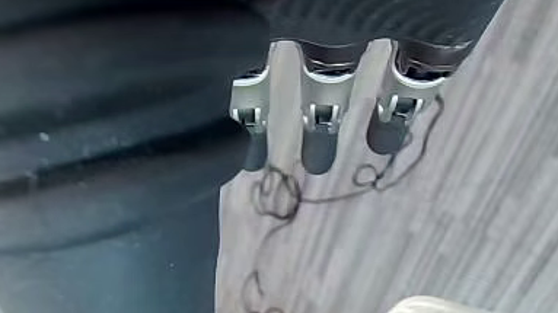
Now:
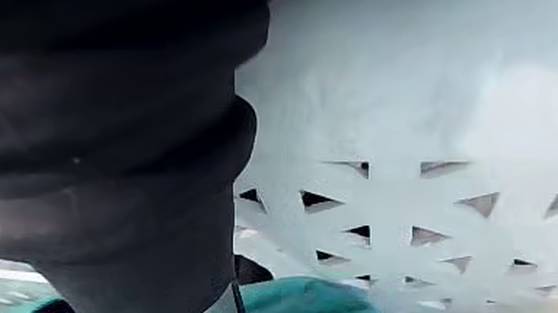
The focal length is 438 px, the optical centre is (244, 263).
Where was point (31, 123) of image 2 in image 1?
on the gripper
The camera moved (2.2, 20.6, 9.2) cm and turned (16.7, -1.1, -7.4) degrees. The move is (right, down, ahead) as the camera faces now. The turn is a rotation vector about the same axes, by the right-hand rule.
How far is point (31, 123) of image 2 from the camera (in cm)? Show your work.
In image 1: it moves with the camera, so can't triangulate
Depth by eye ~ 4.3 cm
